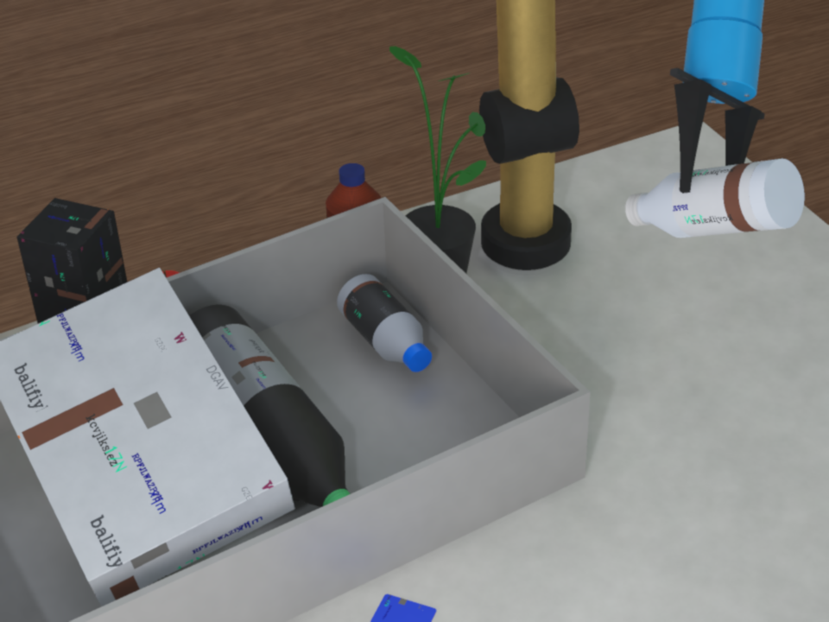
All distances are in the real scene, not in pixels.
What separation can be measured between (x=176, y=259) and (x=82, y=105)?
738 millimetres

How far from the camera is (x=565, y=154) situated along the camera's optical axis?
3.670 m

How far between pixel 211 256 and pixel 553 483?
1965 mm

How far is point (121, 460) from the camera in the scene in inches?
55.18

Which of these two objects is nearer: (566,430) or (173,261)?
(566,430)

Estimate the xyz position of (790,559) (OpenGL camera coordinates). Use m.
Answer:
(0.367, -0.243, -1.480)

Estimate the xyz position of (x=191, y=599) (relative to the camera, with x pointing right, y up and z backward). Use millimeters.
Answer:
(-198, -257, -1347)

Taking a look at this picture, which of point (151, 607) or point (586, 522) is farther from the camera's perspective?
point (586, 522)

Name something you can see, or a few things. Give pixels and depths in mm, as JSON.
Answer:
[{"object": "bottle", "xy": [723, 200], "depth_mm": 1309}]

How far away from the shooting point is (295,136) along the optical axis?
376.3 centimetres

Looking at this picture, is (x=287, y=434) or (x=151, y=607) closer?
(x=151, y=607)

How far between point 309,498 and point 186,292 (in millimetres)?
309

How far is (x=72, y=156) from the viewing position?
3722mm

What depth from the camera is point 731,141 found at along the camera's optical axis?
1.392 meters

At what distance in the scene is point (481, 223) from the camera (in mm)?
1871

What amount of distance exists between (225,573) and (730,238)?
838mm

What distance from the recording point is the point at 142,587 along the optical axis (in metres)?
1.382

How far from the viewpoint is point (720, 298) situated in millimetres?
1794
